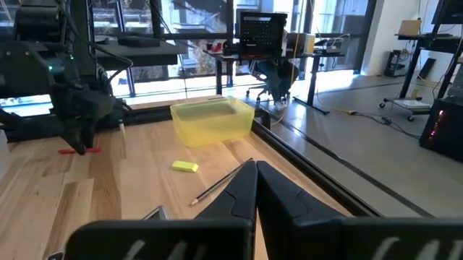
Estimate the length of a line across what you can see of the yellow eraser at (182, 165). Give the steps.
Real size ≈ 5.0 cm
Endpoints: (172, 164), (197, 168)
Apparent size = √((197 − 172)² + (168 − 164)²) = 25 px
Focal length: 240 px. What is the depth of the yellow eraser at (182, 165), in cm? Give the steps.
Depth = focal length × real size / apparent size = 240 × 5.0 / 25 = 48.0 cm
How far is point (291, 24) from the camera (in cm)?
407.5
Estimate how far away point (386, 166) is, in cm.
202.5
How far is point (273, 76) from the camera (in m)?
3.184
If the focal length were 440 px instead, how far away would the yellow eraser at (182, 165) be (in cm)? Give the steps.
Depth = focal length × real size / apparent size = 440 × 5.0 / 25 = 88.0 cm
